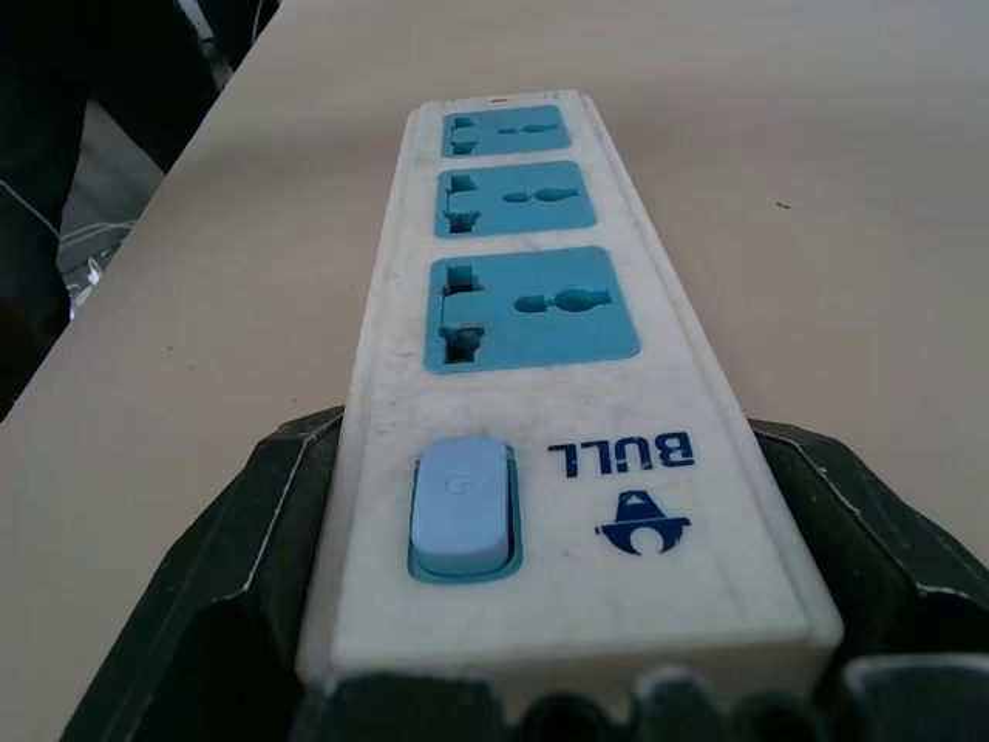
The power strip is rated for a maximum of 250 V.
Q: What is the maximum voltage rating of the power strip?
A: The power strip is rated for a maximum of 250 V.
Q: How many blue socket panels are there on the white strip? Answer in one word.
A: Three
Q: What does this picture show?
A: A white BULL power strip with blue sockets and a blue switch sits between dark gripper jaws above a pale, plain surface.
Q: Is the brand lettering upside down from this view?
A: Yes, it's upside down.
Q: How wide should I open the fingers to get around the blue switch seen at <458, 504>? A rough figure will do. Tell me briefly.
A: Maybe 1 centimeter.
